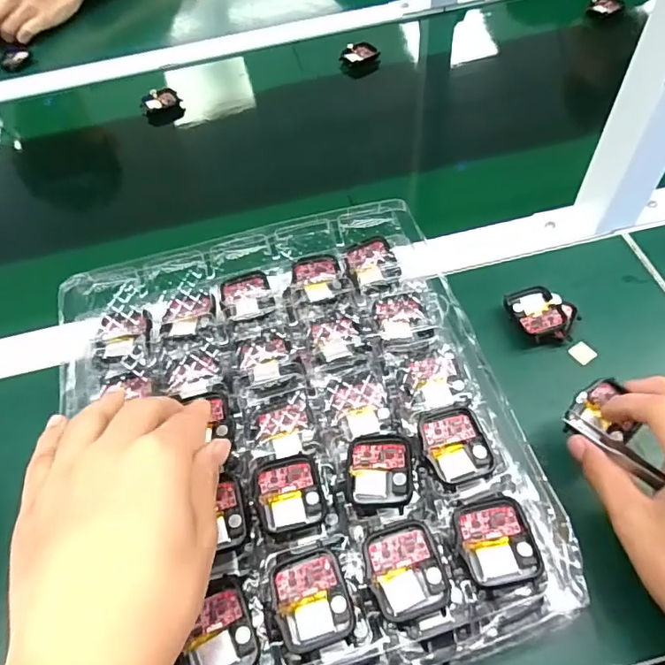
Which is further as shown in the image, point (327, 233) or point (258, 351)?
point (327, 233)

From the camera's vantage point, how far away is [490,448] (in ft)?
0.99

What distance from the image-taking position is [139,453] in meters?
0.22

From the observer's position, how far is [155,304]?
14.94 inches

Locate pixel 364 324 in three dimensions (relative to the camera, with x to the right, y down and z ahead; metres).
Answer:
(0.022, -0.005, 0.359)

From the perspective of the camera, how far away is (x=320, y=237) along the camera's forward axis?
399 millimetres

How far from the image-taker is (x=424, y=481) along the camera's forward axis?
300 millimetres

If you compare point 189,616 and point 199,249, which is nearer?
point 189,616

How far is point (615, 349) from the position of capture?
0.40m

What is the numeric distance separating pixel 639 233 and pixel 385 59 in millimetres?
471

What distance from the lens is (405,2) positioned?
0.71 metres

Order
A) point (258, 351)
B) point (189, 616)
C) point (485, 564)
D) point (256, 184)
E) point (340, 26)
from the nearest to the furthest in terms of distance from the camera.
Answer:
point (189, 616) < point (485, 564) < point (258, 351) < point (340, 26) < point (256, 184)

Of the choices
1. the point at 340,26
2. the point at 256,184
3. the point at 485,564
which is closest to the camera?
the point at 485,564

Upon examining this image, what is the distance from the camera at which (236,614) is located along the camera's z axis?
263 mm

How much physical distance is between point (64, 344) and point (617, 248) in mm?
499

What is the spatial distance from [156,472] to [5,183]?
3.501 ft

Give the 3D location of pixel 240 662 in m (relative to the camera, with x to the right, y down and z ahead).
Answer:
(-0.044, 0.159, 0.249)

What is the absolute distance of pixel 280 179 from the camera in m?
0.83

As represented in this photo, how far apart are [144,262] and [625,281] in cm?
38.8

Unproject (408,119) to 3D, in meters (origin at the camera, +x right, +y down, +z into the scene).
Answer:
(0.121, -0.336, 0.819)

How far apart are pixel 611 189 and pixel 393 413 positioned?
27.1cm

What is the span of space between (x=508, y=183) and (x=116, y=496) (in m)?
0.78

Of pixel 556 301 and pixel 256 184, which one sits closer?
pixel 556 301
